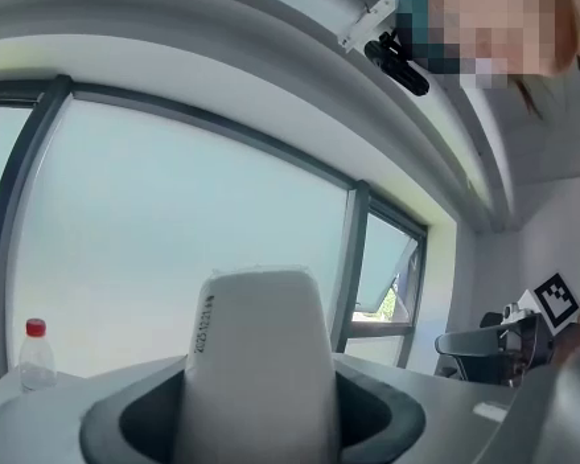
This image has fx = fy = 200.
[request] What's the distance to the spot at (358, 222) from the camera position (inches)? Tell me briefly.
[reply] The camera is separated from the spot at (358, 222) by 45.7 inches.
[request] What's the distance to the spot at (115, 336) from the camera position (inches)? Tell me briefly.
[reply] The camera is separated from the spot at (115, 336) by 21.3 inches.
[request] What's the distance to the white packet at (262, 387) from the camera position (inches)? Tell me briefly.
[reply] The camera is separated from the white packet at (262, 387) by 2.3 inches.
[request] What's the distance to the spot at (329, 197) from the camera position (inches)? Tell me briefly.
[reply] The camera is separated from the spot at (329, 197) by 47.3 inches.
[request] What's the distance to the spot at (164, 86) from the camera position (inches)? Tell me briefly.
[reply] The camera is separated from the spot at (164, 86) by 24.7 inches.
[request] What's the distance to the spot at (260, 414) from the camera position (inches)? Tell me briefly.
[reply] The camera is separated from the spot at (260, 414) by 2.1 inches.
